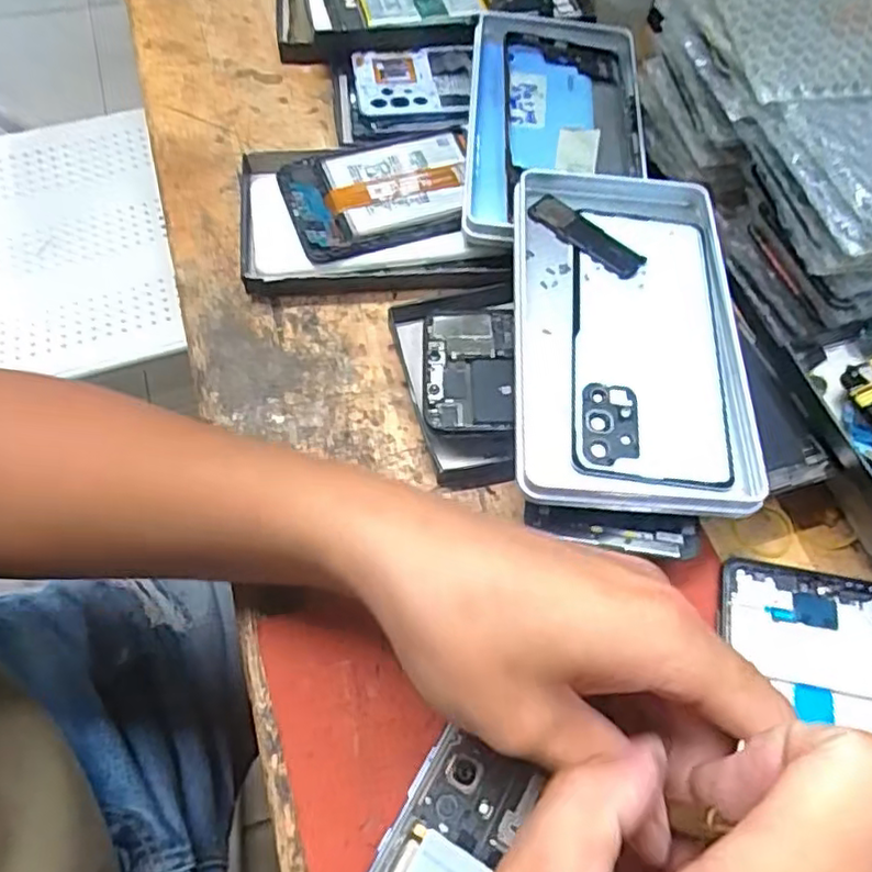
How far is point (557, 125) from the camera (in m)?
0.390
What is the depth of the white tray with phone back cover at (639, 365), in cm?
32.1
